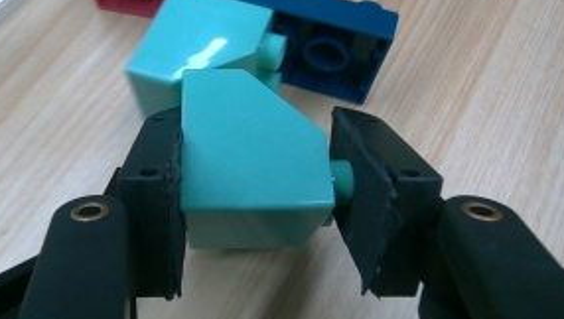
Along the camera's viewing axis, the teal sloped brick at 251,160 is 8.7 cm out.
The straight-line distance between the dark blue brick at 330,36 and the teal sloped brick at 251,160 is 5.1 cm.
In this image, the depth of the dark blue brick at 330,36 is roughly 11.9 cm.
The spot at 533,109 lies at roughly 14.6 cm from the camera.
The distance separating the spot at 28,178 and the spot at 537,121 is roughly 15.9 cm.
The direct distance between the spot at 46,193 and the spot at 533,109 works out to 15.4 cm.
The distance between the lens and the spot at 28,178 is 12.0 cm.
